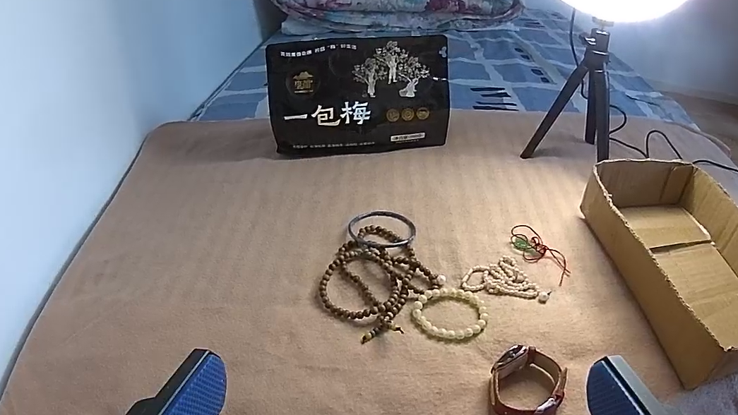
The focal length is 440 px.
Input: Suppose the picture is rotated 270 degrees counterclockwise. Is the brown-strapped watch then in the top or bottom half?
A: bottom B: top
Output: A
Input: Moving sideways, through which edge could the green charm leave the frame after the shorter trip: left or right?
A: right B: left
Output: A
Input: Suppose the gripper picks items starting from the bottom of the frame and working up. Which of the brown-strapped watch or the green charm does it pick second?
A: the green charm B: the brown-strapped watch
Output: A
